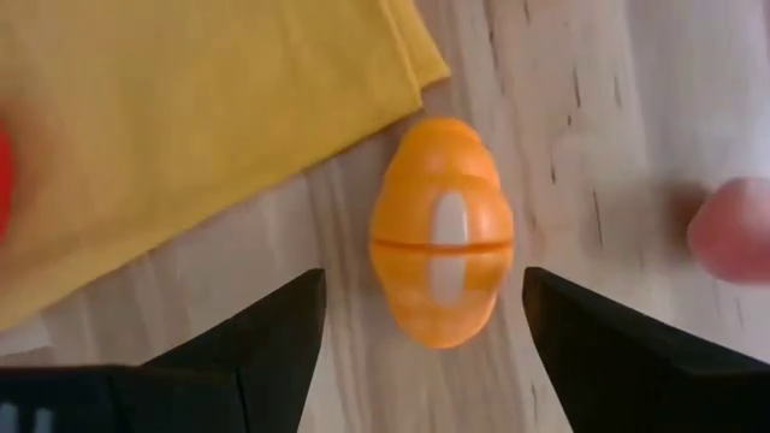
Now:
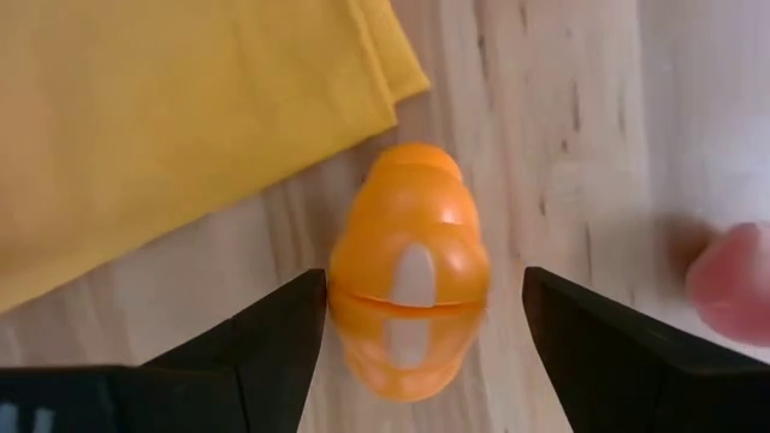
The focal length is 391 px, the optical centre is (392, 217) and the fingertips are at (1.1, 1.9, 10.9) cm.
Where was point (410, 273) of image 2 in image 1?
[445, 217]
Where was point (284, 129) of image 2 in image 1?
[327, 113]
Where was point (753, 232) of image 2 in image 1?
[741, 183]
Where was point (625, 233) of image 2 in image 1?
[628, 195]
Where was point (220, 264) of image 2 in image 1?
[269, 242]
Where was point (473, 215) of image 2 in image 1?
[495, 175]
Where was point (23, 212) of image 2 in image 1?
[103, 194]
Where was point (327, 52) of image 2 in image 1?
[362, 43]
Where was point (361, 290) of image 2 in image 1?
[401, 238]
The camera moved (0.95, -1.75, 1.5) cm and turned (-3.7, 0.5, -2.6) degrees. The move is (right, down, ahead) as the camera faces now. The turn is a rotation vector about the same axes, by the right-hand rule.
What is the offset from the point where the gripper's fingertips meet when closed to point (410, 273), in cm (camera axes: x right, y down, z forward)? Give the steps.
Match in image 1: (445, 217)
Lens distortion: small
Corrected for the turn = (445, 217) rotated by (3.7, -0.5, 2.6) degrees = (442, 194)
Parallax in y = 194 - 273 = -79 px
Pixels from centre = 194 - 217 = -23 px
Depth = (focal length * move down - pixels from centre * move ahead) / parallax = (391 * (-1.75) - (-23) * 1.5) / (-79) = (-684.25 - (-34.5)) / (-79) = -649.75 / (-79) = 8.2 cm
Right of the camera = (x - centre x) * depth / focal length = (410 - 392) * 8.2 / 391 = 0.4 cm
Down from the camera = (y - centre y) * depth / focal length = (273 - 217) * 8.2 / 391 = 1.2 cm
From the fingertips = (right, down, depth) - fingertips = (0.4, 1.2, 8.2) - (1.1, 1.9, 10.9) = (-0.7, -0.7, -2.7) cm
Between the fingers? maybe
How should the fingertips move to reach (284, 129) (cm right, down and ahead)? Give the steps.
Match in image 1: (327, 113)
Lens distortion: small
Corrected for the turn = (327, 113) rotated by (3.7, -0.5, 2.6) degrees = (328, 82)
Parallax in y = 82 - 129 = -47 px
Pixels from centre = 82 - 217 = -135 px
Depth = (focal length * move down - pixels from centre * move ahead) / parallax = (391 * (-1.75) - (-135) * 1.5) / (-47) = (-684.25 - (-202.5)) / (-47) = -481.75 / (-47) = 10.2 cm
Right of the camera = (x - centre x) * depth / focal length = (284 - 392) * 10.2 / 391 = -2.8 cm
Down from the camera = (y - centre y) * depth / focal length = (129 - 217) * 10.2 / 391 = -2.3 cm
From the fingertips = (right, down, depth) - fingertips = (-2.8, -2.3, 10.2) - (1.1, 1.9, 10.9) = (-3.9, -4.2, -0.7) cm
Between the fingers? no
